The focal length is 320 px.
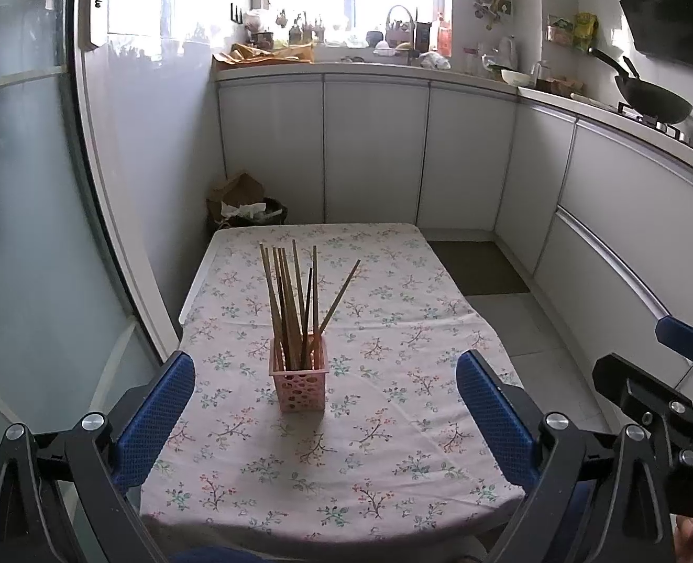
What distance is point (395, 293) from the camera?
690 mm

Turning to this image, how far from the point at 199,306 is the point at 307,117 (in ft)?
2.70

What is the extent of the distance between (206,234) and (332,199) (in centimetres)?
52.9

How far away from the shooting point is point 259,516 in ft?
1.02

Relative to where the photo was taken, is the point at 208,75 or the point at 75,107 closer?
the point at 75,107

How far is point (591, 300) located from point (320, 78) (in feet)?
3.87

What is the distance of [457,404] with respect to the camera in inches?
18.35

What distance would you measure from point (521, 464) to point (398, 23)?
1.84 meters

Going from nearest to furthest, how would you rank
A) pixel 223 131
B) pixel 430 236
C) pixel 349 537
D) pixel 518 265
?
pixel 349 537 → pixel 223 131 → pixel 518 265 → pixel 430 236

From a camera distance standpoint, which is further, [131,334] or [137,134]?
[137,134]

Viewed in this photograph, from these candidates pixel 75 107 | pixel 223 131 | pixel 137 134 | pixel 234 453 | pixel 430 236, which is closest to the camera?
pixel 75 107

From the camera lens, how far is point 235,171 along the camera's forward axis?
1.18 m

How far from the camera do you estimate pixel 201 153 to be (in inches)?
36.26

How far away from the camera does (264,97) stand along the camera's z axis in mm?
1020

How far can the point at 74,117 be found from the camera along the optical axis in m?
0.23

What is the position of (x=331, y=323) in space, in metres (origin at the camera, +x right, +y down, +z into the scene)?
(-0.028, 0.081, 0.613)

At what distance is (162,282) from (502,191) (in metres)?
1.36

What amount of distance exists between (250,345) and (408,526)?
39.8cm

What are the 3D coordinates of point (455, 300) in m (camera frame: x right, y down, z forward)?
(0.235, 0.043, 0.670)

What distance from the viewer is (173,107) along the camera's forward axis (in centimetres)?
68.2

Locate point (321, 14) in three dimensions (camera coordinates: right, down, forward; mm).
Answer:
(-109, -1427, 1294)

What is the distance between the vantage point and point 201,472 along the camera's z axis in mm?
348

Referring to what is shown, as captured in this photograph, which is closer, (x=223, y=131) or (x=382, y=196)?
(x=223, y=131)
